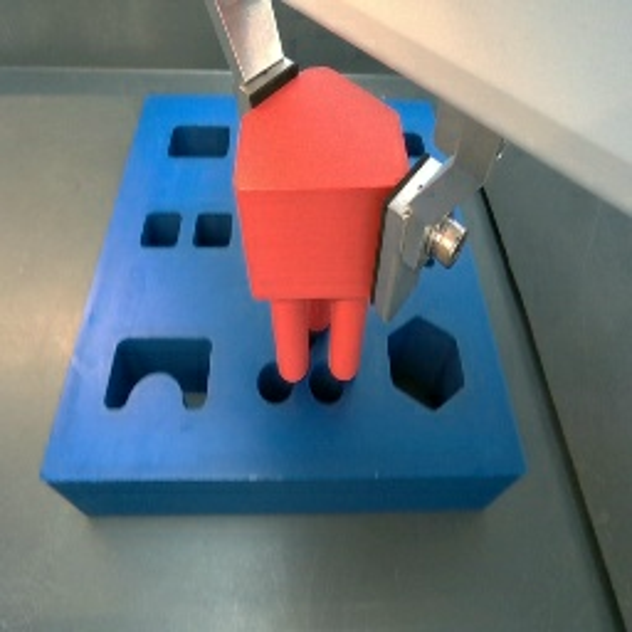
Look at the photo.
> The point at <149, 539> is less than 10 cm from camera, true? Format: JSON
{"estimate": false}
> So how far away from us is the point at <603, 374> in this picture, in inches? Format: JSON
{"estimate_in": 9.0}
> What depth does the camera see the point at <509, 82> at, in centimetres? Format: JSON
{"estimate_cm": 6.6}
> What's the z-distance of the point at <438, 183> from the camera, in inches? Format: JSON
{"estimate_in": 4.1}
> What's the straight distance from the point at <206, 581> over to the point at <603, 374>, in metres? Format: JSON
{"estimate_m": 0.245}
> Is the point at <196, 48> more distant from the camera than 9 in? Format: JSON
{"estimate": true}
